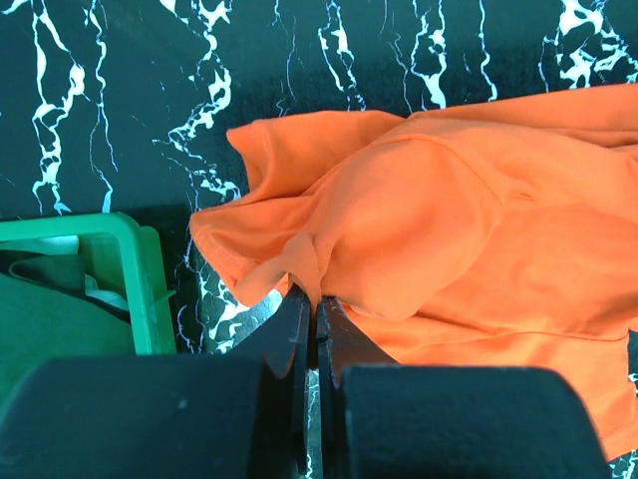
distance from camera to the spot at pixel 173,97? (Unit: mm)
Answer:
278 mm
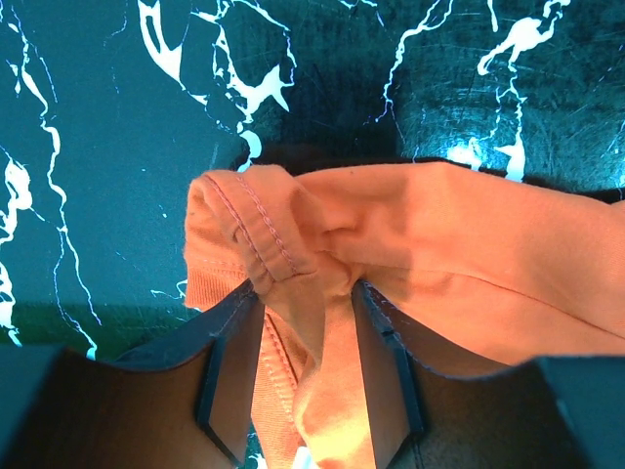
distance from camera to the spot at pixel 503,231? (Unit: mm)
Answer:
128 mm
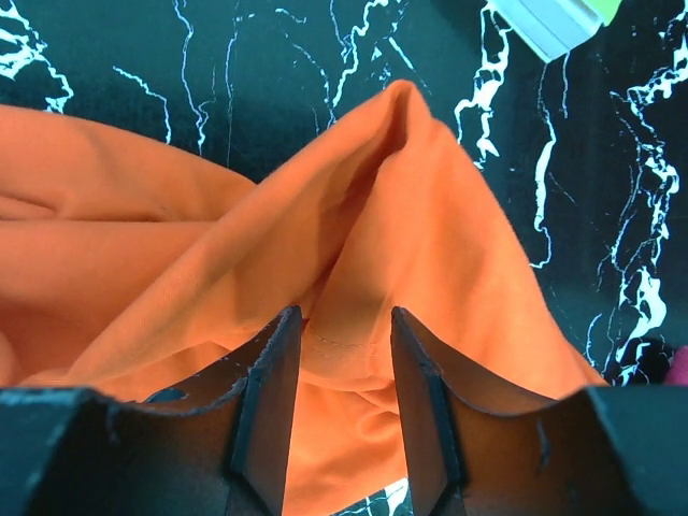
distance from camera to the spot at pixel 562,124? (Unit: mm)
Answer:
226 mm
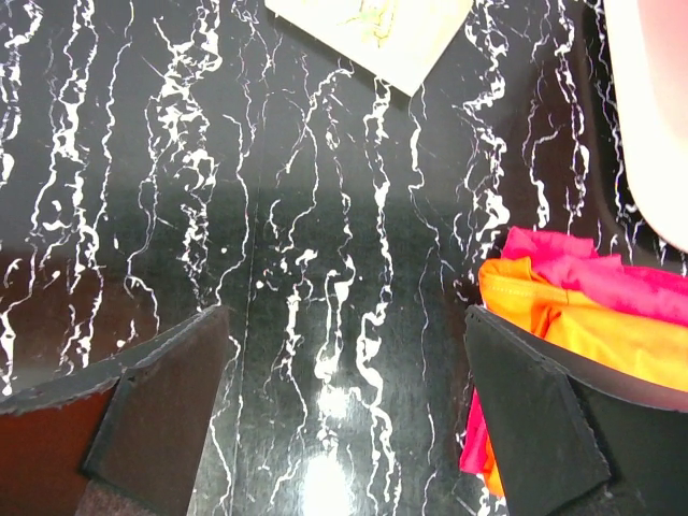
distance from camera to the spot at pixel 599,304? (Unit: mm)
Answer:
360 mm
